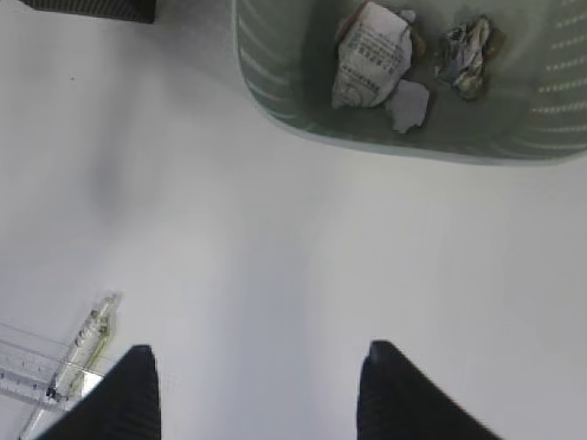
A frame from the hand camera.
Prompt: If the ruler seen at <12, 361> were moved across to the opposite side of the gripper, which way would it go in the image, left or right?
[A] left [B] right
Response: B

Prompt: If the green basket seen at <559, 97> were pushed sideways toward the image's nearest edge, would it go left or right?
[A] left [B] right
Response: B

